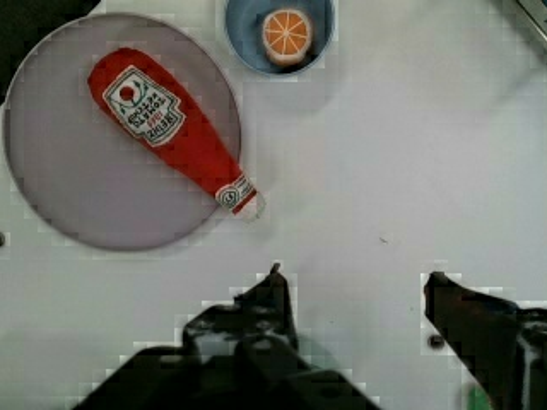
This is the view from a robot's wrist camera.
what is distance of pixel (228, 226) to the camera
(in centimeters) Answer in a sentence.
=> That's 55.2 cm.
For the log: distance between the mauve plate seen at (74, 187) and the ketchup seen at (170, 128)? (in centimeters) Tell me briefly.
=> About 11.7 cm.
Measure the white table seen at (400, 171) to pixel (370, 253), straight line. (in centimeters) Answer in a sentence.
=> It comes to 9.3 cm.
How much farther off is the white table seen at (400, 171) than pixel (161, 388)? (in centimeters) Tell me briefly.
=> Something like 47.1 cm.
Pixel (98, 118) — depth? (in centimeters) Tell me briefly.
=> 52.3 cm.
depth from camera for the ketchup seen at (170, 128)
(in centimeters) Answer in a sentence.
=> The depth is 50.4 cm.
